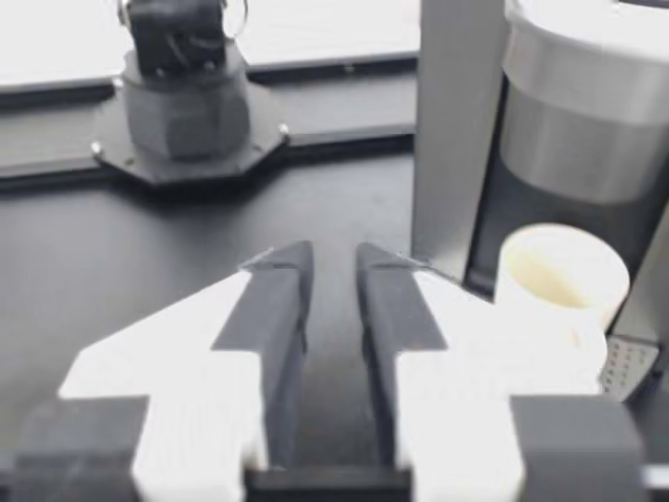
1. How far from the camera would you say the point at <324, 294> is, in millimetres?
It's 563 millimetres away.
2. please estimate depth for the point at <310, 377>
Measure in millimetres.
About 502 millimetres.
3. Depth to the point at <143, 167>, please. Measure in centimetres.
Its depth is about 63.8 centimetres.
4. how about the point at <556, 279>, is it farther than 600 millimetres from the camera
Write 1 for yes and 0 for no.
0
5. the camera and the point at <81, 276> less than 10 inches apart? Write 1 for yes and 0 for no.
0
